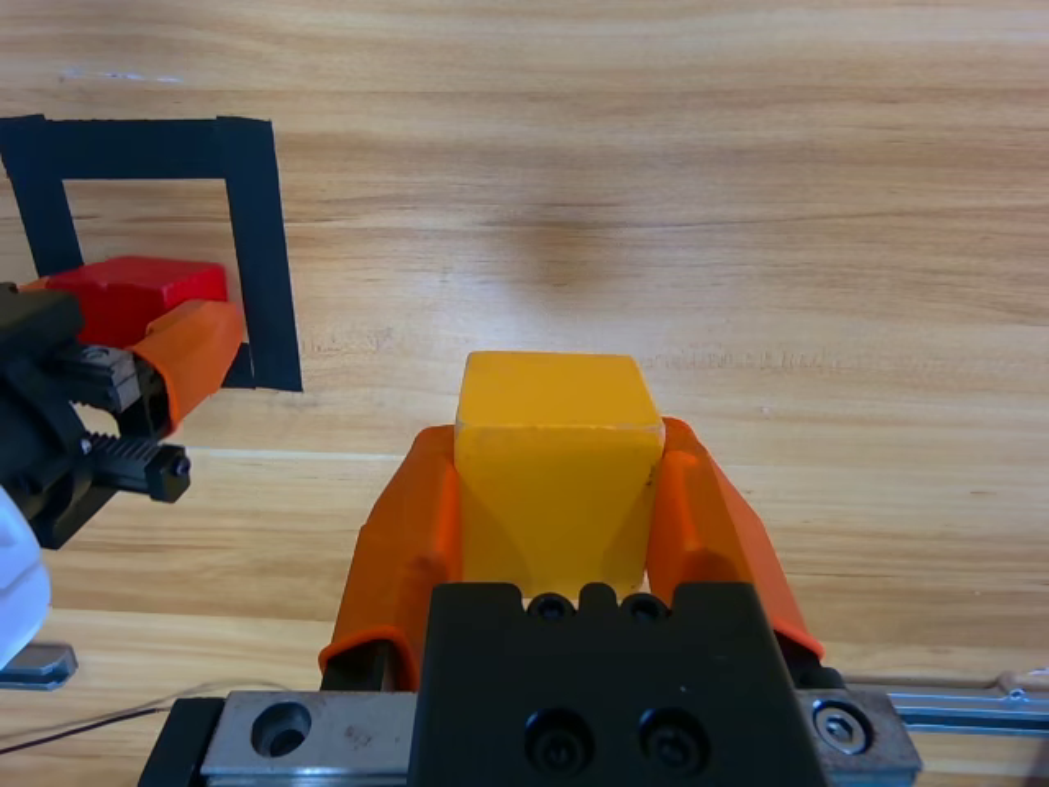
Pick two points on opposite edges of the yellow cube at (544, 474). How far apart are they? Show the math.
Actual size ≈ 3.8 cm
Opposite edges: (459, 474), (654, 474)
Apparent size = 654 - 459 = 195 px
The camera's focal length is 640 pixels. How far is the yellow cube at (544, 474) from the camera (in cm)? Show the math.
Depth = focal length · actual size / apparent size = 640 · 3.8 / 195 = 12.5 cm
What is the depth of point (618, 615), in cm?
7.9
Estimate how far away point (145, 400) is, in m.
0.181
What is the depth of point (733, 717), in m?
0.066
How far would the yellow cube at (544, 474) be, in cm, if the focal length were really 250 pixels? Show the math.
Depth = focal length · actual size / apparent size = 250 · 3.8 / 195 = 4.9 cm
